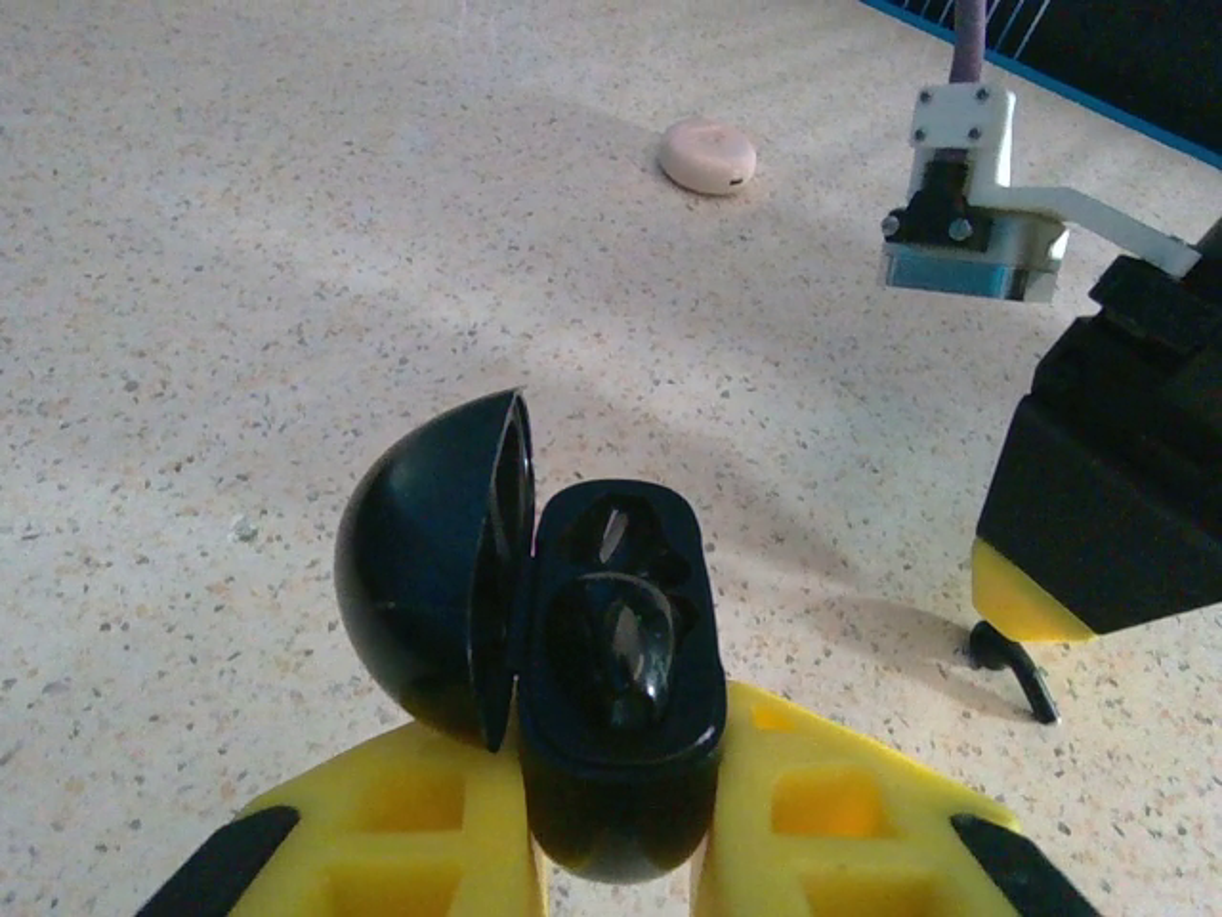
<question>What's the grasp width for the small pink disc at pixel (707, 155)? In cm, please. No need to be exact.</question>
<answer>5cm</answer>
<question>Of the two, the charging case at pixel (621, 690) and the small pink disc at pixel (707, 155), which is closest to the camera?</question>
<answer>the charging case</answer>
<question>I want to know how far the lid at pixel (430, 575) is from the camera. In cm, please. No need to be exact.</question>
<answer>6cm</answer>
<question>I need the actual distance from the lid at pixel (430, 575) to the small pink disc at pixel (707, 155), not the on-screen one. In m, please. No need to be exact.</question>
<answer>0.35m</answer>
